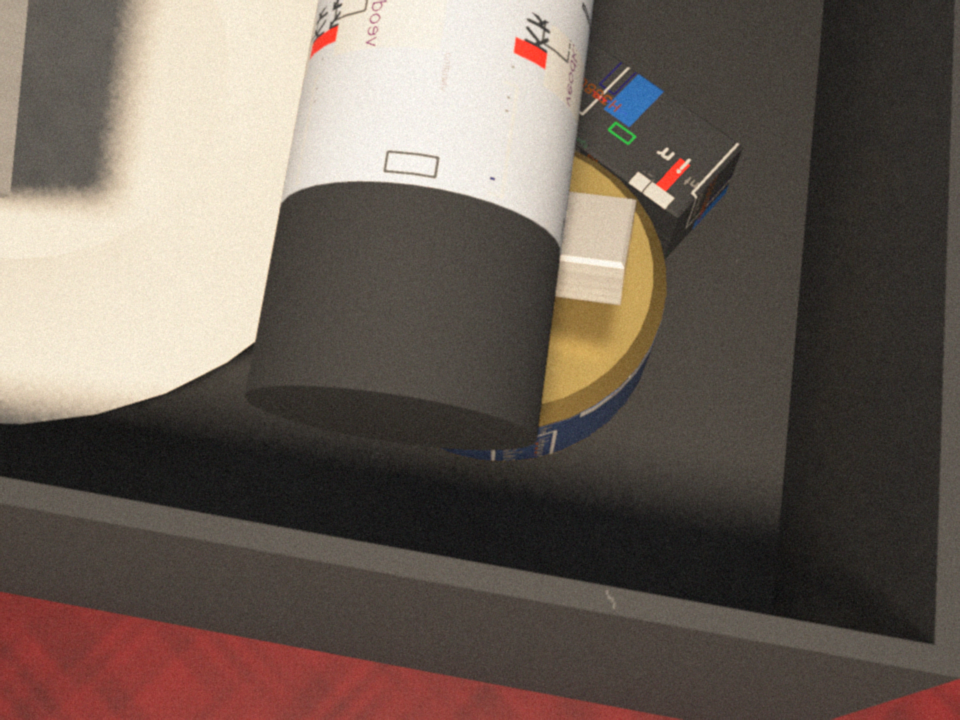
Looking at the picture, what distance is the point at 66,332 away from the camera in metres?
0.284

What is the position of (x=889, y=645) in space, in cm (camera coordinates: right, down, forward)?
(6.4, 4.4, 17.9)

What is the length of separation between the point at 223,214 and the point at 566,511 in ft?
0.395

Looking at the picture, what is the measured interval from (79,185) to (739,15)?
8.28 inches

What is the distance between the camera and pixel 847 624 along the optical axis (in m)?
0.227

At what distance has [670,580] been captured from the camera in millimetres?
300

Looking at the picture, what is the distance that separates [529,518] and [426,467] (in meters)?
0.031

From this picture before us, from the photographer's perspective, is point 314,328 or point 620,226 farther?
point 620,226

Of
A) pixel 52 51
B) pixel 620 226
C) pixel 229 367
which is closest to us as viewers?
pixel 620 226

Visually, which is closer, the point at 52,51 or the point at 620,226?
the point at 620,226

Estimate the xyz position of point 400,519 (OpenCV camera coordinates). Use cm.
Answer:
(-2.1, 4.2, 30.6)

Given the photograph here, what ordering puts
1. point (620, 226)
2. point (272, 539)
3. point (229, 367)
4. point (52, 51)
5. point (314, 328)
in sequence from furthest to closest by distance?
1. point (229, 367)
2. point (52, 51)
3. point (620, 226)
4. point (314, 328)
5. point (272, 539)

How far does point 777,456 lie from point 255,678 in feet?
0.492

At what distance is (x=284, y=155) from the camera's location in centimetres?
31.1

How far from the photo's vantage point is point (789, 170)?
1.138 feet

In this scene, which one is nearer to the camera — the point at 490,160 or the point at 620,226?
the point at 490,160

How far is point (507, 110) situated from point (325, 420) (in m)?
0.076

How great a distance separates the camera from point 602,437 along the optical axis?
315 millimetres

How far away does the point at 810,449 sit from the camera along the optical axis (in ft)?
0.932

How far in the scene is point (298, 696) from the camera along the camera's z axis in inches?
11.48

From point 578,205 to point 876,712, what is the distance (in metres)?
0.148

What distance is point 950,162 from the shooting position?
212 mm

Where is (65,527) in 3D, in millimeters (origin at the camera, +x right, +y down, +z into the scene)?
(-71, 29, 197)
